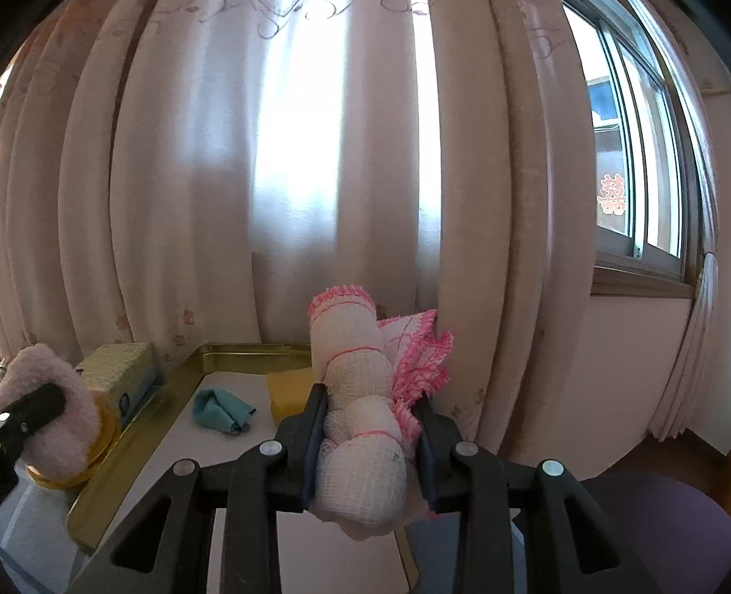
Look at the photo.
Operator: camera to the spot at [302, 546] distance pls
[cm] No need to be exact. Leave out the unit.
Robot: 13
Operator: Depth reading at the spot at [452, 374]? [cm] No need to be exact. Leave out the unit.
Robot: 26
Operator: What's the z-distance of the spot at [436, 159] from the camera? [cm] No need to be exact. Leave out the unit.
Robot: 30
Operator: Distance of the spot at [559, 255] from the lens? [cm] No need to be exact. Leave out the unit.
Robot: 28
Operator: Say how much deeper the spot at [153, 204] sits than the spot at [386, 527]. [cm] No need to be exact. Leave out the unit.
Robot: 19
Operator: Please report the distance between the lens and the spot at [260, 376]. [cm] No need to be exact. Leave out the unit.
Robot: 34
